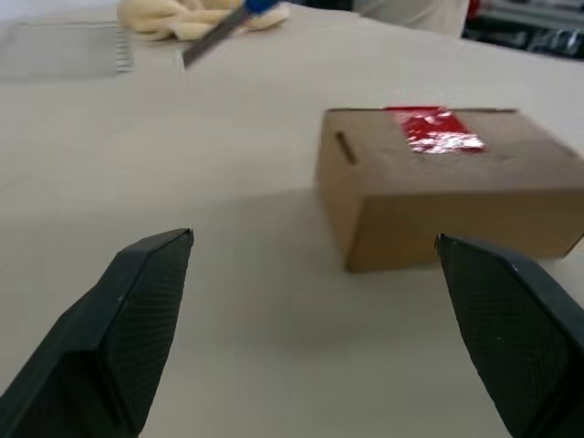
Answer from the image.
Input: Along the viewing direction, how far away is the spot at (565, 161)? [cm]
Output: 20.8
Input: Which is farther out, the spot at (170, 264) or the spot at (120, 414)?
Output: spot at (170, 264)
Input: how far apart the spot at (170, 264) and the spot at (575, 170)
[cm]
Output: 22.7
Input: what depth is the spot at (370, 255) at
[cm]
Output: 20.2
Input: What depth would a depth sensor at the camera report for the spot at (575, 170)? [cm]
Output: 20.2
